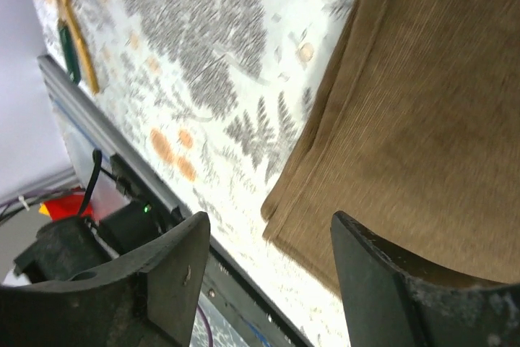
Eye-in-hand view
Which way should I jog the tool to line it up with the fabric at x=433, y=152, left or right?
=> right
From the camera, how far is the fabric at x=433, y=152, in cm? A rough figure will do. Just the number.
=> 14
